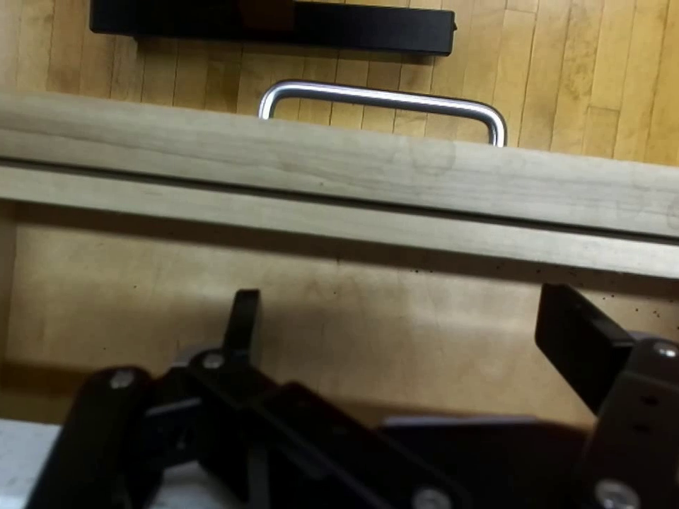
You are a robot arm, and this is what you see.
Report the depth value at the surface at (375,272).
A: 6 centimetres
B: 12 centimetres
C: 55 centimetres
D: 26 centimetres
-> D
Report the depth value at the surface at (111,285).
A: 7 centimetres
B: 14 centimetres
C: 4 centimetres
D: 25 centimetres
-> D
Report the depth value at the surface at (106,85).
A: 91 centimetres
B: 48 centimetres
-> A
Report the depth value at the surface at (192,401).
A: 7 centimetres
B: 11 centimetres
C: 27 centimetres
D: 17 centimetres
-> B
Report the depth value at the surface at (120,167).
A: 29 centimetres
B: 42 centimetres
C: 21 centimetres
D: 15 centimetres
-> D
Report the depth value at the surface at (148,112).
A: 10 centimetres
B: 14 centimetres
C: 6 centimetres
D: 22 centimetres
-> B
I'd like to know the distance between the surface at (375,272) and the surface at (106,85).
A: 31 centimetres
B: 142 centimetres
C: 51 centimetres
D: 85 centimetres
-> D
